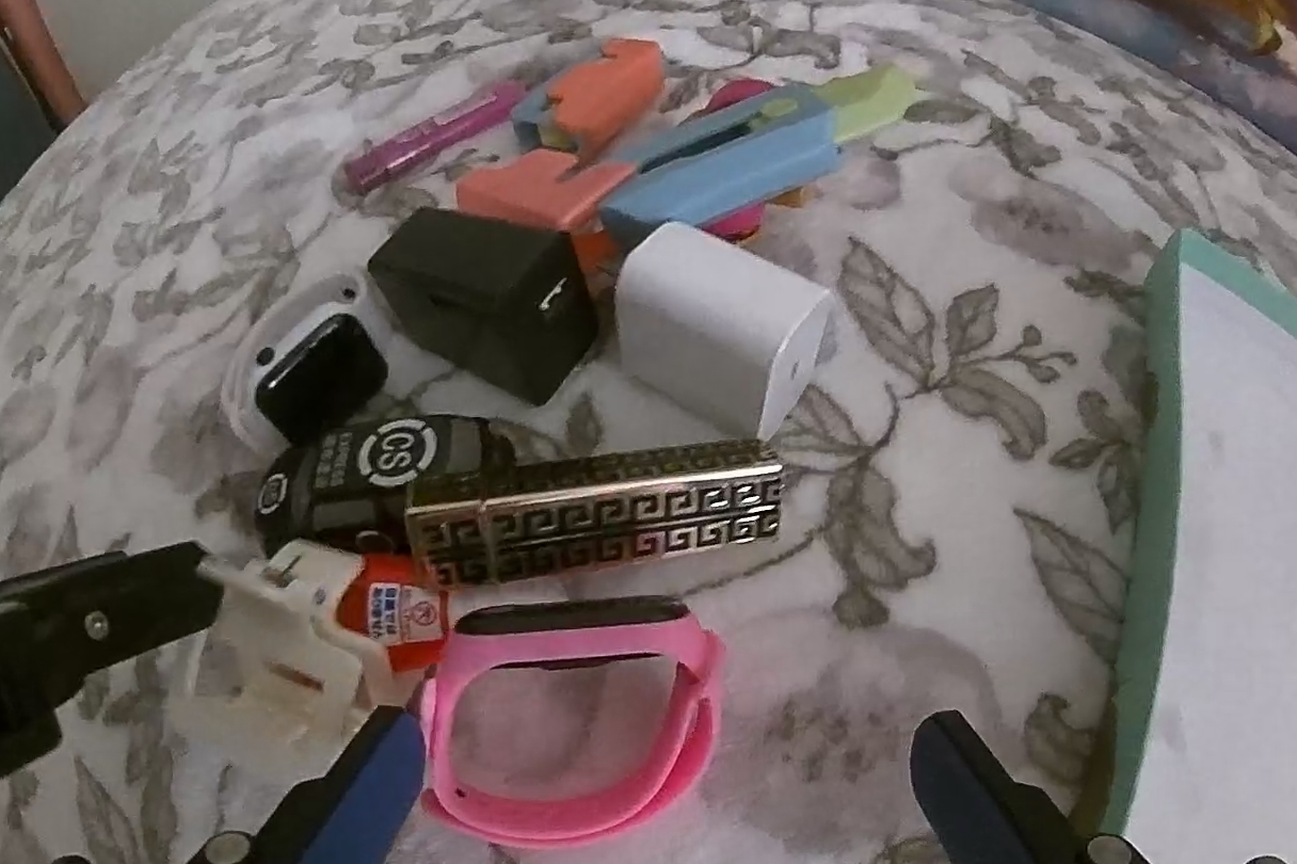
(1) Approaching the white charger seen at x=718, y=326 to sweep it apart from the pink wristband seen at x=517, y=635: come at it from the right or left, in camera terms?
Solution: left
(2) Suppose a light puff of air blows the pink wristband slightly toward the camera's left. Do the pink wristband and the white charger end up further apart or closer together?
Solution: further apart
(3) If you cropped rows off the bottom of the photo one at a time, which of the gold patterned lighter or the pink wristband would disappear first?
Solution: the pink wristband
